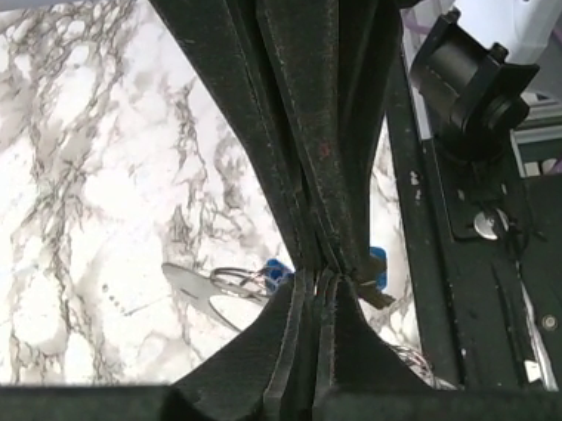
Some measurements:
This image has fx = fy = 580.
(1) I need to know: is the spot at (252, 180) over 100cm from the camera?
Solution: No
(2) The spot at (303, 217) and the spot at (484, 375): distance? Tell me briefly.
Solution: Around 36.6cm, point to point.
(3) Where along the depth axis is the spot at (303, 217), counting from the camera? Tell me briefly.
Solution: 14.3cm, roughly.
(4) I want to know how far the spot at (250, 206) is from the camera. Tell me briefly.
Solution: Somewhere near 55.4cm.
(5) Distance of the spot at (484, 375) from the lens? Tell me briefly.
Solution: Roughly 44.7cm from the viewpoint.
